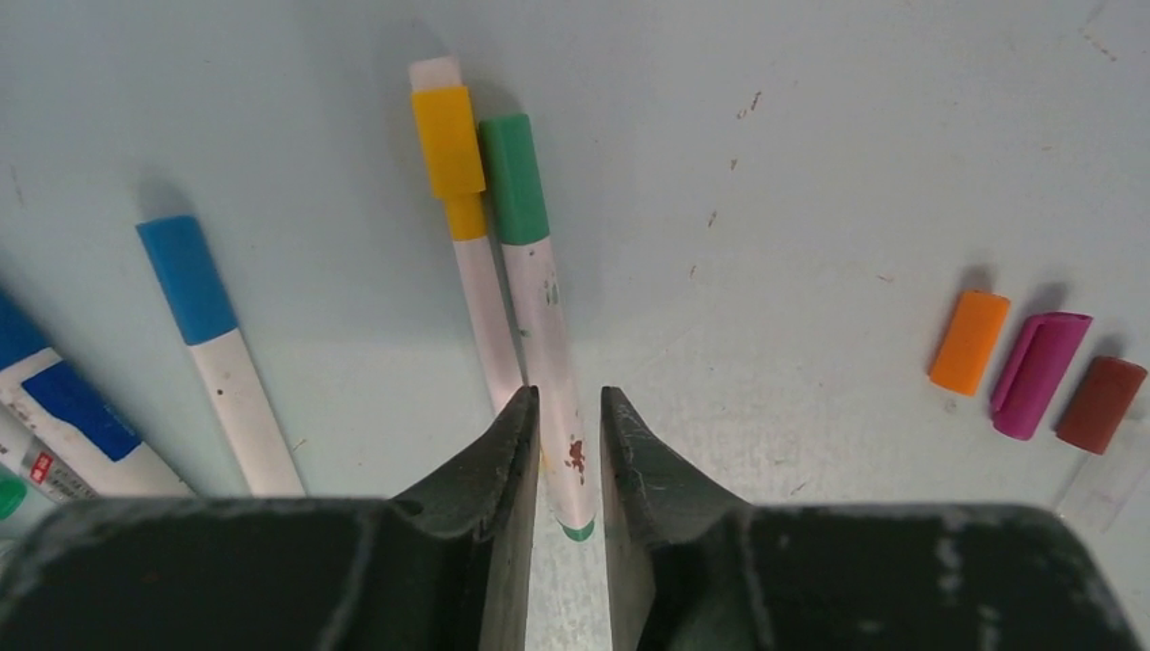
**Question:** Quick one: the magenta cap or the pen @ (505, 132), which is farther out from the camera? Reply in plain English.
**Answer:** The magenta cap is the more distant one.

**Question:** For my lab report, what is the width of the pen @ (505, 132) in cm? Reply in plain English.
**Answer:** I'd put it at 1.2 cm.

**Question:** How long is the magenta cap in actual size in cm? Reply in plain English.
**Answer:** close to 4.1 cm

